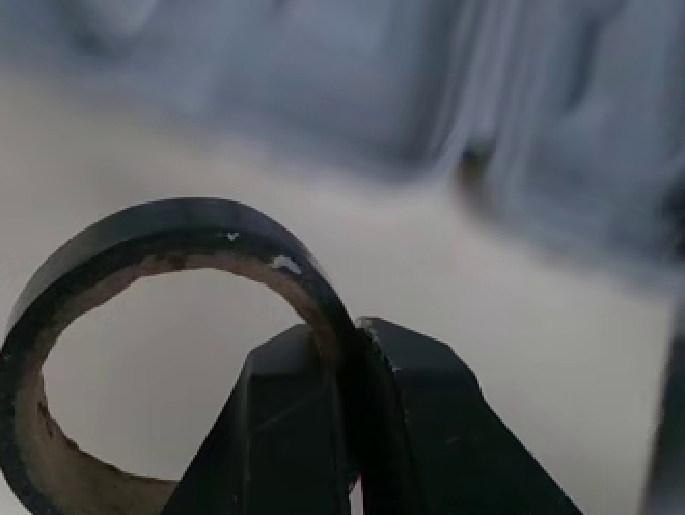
(1) Depth estimate for the surface at column 324, row 84, please.
Solution: 0.20 m
(2) What's the range from the camera to the surface at column 414, row 119?
Solution: 0.20 m
(3) Determine whether the surface at column 621, row 248 is located at a distance greater than 0.1 m from the camera. True or false?
Solution: true
(4) Is the surface at column 156, row 129 farther from the camera than the surface at column 592, row 131? True or false?
Solution: false
(5) Which is the far one, the surface at column 148, row 115 or the surface at column 659, row 210?
Solution: the surface at column 659, row 210
